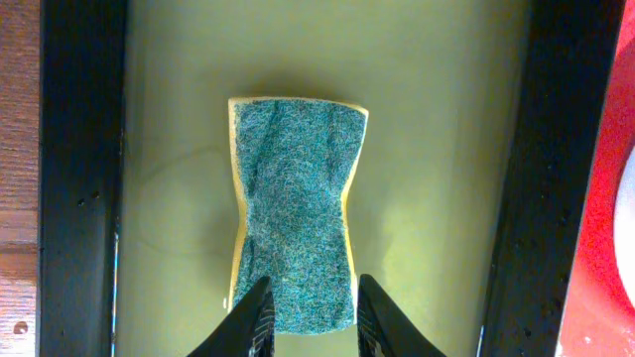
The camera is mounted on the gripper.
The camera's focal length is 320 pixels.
camera-to-point (371, 296) distance - 78 mm.
point (257, 53) depth value - 139 mm.
point (224, 76) → point (103, 30) length - 46 mm.
point (103, 30) camera depth - 118 mm.
